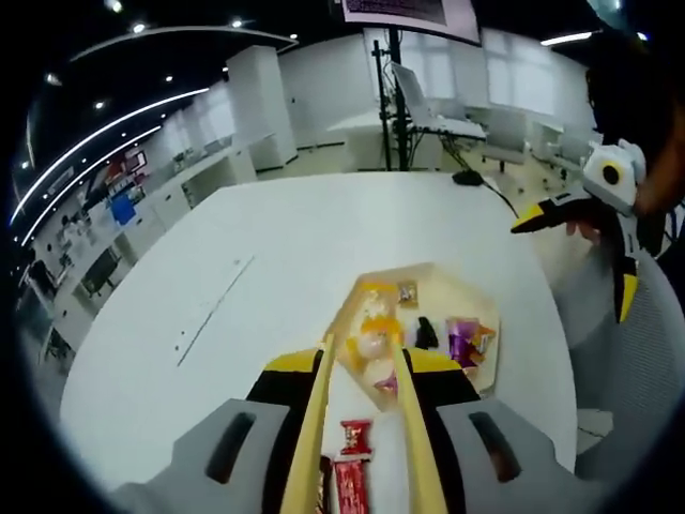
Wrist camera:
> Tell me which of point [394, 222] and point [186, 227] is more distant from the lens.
point [186, 227]
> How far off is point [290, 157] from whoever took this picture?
around 158.7 inches
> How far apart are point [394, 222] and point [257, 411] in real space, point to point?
around 17.9 inches
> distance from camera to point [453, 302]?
around 11.5 inches
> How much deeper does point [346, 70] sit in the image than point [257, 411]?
around 126.5 inches
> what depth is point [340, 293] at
around 13.6 inches
